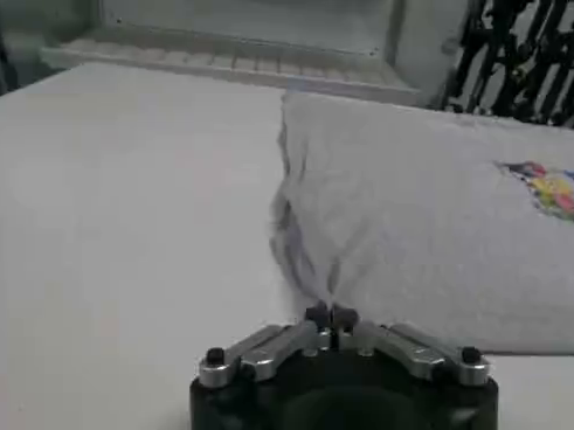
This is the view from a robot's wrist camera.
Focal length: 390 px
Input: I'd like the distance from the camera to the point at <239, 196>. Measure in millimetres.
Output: 339 mm
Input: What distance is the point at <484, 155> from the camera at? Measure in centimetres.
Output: 47.5 cm
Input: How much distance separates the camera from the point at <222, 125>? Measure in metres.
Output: 0.470 m
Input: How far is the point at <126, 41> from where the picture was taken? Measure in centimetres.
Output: 104.6 cm
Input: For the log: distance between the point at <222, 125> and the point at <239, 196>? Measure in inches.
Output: 6.5 in
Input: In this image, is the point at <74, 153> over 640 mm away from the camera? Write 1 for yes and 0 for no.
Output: 0
